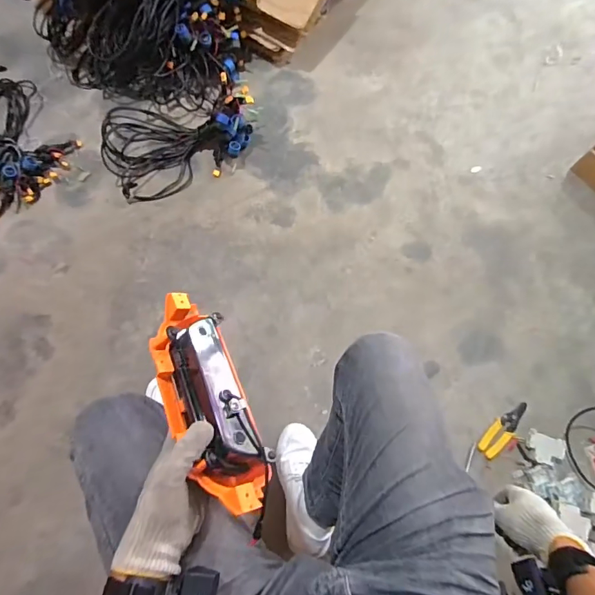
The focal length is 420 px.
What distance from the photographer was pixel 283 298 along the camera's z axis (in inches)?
40.64

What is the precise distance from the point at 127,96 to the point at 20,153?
0.335 m

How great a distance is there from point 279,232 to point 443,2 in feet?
3.243

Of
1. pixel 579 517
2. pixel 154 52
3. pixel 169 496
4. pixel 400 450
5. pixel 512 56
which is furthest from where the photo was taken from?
pixel 512 56

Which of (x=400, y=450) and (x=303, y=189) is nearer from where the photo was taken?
(x=400, y=450)

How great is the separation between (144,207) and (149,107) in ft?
1.027

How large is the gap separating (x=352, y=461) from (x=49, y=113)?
1.287m

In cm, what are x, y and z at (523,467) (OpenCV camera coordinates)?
(50.6, 38.2, 94.9)

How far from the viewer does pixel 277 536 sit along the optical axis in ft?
2.783

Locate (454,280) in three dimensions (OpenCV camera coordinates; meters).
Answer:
(0.401, -0.045, 1.079)

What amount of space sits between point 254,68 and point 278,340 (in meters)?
0.859

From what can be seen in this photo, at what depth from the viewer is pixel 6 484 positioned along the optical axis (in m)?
0.907

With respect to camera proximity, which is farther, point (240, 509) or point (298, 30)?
point (298, 30)

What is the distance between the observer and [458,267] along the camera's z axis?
109.0 centimetres

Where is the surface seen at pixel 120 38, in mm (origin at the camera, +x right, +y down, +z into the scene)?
(-484, -706, 1123)

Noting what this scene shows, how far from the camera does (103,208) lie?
107.8 centimetres

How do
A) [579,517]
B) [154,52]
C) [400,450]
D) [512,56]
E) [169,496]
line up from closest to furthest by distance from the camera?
[169,496]
[400,450]
[579,517]
[154,52]
[512,56]

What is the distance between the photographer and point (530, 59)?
1292 millimetres

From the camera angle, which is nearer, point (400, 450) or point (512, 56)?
point (400, 450)

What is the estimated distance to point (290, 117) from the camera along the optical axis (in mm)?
1202

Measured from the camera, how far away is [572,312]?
1.063 meters

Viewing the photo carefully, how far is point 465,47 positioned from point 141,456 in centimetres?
139.2

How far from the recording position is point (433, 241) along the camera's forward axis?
110.9cm
